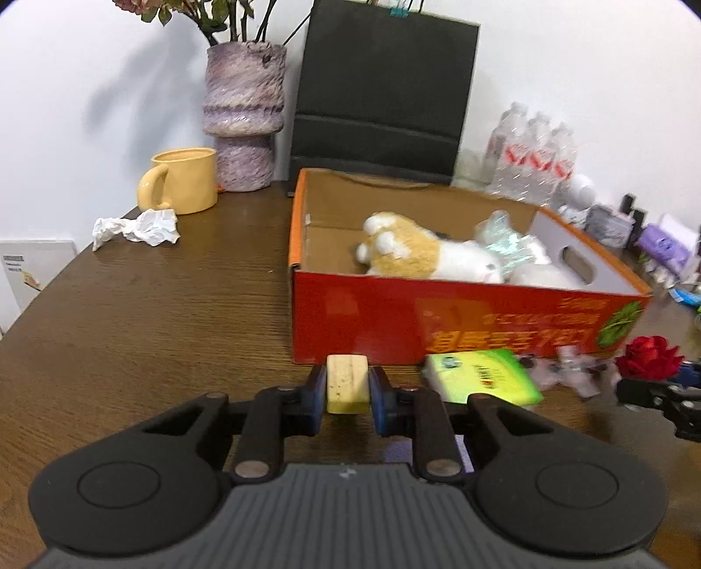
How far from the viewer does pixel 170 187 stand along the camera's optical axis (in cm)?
36.3

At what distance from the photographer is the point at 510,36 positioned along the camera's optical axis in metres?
0.427

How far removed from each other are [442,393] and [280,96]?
18.39 inches

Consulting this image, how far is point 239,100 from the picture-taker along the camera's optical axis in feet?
1.271

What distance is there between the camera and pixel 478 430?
80 mm

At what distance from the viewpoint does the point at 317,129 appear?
43.3cm

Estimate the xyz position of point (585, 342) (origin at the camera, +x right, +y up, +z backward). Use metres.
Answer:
(0.207, -0.043, -0.232)

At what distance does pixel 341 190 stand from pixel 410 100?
19.8 cm

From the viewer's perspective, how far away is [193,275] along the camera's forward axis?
277 mm

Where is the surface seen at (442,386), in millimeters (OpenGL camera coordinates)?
(55, -55, -182)

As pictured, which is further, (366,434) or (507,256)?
(507,256)

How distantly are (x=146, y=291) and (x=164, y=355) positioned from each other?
0.085 metres

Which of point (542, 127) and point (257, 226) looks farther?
point (542, 127)

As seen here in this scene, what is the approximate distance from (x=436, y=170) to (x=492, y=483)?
493 millimetres

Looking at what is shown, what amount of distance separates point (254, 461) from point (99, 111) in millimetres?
753

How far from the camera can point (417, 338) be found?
199 millimetres

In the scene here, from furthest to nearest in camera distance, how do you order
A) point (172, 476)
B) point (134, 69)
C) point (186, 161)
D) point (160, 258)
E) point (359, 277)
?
1. point (134, 69)
2. point (186, 161)
3. point (160, 258)
4. point (359, 277)
5. point (172, 476)

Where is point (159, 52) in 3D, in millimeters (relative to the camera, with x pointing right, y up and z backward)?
(-359, 455, -415)

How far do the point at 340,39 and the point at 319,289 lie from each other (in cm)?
40.9

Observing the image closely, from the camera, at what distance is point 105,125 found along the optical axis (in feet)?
1.545

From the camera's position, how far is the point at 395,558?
0.120 feet

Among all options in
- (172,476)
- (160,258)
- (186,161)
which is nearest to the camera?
(172,476)

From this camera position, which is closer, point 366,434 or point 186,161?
point 366,434
